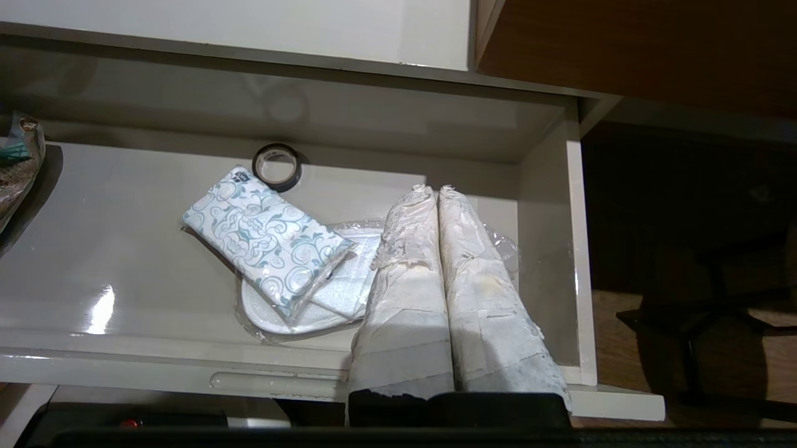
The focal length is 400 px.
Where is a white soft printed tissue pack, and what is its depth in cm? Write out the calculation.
Location: (283, 249)
Opposite edges: (236, 268), (291, 204)
Apparent span = √((291 - 236)² + (268 - 204)²) = 84 px
Actual span ≈ 9.3 cm
Distance = focal length × actual span / apparent span = 400 × 9.3 / 84 = 44.3 cm
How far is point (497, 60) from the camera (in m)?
0.341
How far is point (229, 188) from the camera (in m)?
0.482
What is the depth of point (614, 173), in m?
0.986
